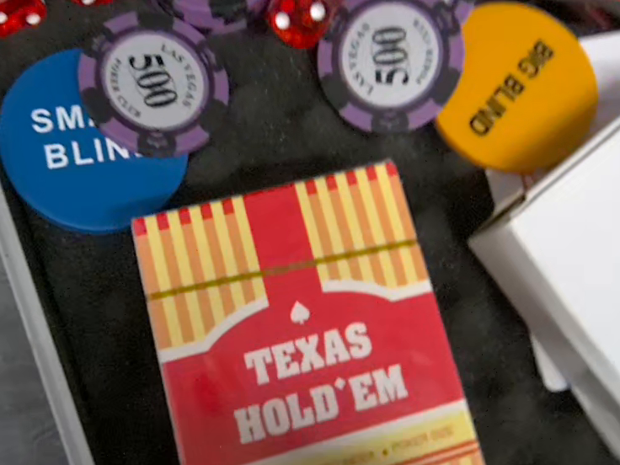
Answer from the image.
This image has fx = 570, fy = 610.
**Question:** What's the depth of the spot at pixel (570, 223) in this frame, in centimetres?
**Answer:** 15.1 cm.

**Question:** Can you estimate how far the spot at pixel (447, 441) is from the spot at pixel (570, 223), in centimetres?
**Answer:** 6.1 cm.

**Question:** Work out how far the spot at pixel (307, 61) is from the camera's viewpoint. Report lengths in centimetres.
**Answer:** 18.0 cm.

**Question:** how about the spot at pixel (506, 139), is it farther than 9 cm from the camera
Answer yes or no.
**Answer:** Yes.

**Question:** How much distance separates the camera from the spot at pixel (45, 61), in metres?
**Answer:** 0.147 m.

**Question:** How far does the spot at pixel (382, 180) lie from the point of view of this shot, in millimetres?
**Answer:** 140 mm.

